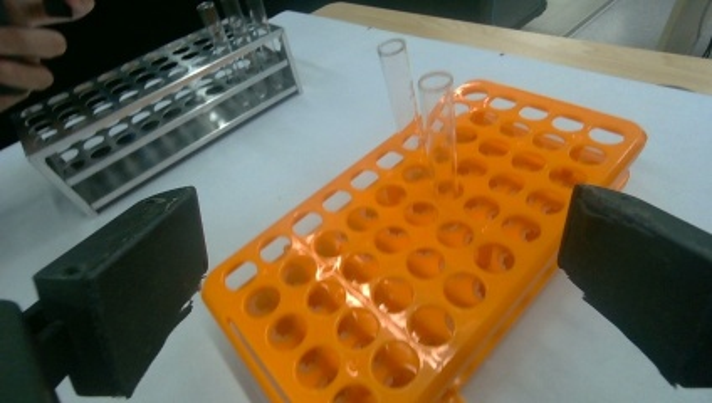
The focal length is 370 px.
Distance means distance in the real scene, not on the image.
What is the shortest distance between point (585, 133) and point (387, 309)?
159 millimetres

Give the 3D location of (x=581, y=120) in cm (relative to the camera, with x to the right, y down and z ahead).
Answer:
(14.0, -5.0, 22.5)

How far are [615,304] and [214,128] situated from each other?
36.3cm

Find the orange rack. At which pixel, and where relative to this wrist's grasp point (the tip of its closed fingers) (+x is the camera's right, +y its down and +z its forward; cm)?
(435, 277), offset (2.8, 2.9, 5.5)

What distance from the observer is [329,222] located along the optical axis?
0.667 feet

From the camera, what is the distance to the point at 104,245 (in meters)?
0.06

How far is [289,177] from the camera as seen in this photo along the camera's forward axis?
0.31 meters

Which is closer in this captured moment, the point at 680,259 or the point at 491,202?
the point at 680,259

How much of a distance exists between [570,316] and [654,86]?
0.24 meters

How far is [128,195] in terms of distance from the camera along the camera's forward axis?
337 mm

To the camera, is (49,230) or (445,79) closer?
(445,79)

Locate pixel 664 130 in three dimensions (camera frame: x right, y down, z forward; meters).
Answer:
(0.231, -0.053, 0.271)

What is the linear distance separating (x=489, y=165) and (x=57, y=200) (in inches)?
15.51

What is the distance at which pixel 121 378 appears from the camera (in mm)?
63

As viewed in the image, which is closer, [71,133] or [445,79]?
[445,79]

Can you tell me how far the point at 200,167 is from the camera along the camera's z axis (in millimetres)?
347

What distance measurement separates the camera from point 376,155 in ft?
0.77

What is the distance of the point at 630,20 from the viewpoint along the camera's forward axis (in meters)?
1.76
